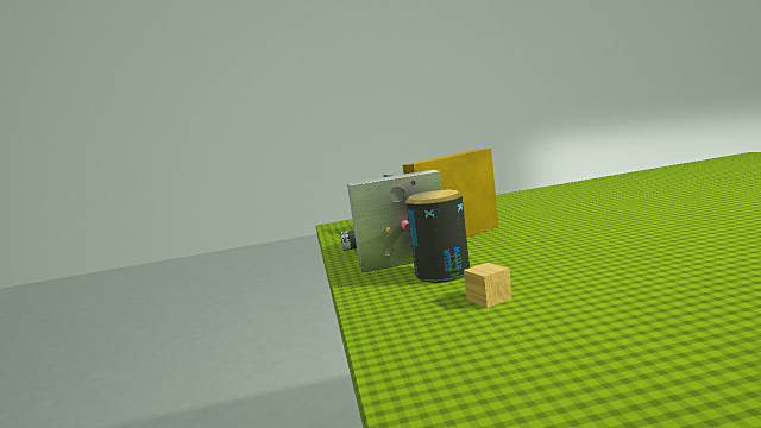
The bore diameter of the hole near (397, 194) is 1in.
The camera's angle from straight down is 80 degrees.
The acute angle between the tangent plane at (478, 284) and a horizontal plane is 90 degrees.
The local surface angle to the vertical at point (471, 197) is 0 degrees.
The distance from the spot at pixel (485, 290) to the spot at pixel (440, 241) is 4in.
